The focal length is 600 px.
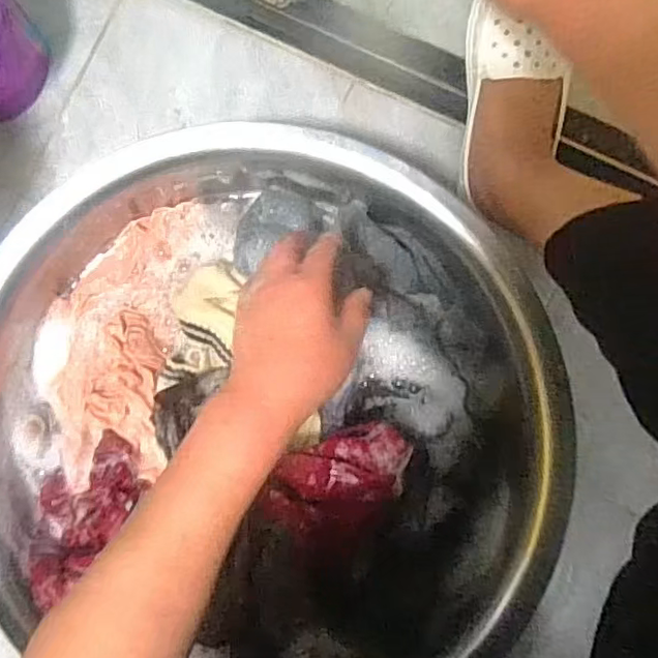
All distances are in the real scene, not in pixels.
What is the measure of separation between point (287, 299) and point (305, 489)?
0.206 m

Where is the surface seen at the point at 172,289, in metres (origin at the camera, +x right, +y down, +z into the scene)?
(-0.171, -0.044, 0.629)

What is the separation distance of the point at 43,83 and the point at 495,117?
0.526 metres

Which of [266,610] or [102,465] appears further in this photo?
[102,465]

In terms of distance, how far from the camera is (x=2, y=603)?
55.2cm

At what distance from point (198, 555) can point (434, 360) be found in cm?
33.4

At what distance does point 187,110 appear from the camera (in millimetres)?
689

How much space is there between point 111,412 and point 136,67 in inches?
16.25

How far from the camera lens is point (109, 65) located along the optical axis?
68.4 cm

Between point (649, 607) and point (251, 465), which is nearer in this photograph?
point (251, 465)

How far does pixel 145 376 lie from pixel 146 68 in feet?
1.227

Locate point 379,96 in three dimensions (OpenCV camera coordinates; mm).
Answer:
(55, -272, 700)

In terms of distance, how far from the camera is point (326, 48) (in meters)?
0.682

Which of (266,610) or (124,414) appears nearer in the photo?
(266,610)

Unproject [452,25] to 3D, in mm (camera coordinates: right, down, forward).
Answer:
(136, -347, 689)

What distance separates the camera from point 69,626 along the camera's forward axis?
32.6cm

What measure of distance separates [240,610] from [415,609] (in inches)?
6.57

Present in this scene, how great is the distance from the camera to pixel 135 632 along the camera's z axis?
1.049 ft

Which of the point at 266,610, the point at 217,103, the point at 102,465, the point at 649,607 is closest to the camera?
the point at 649,607

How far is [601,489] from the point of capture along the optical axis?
0.725 m

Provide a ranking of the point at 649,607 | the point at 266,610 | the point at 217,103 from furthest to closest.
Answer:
the point at 217,103
the point at 266,610
the point at 649,607

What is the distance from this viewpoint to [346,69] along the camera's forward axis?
0.694m

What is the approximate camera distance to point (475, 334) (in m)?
0.614
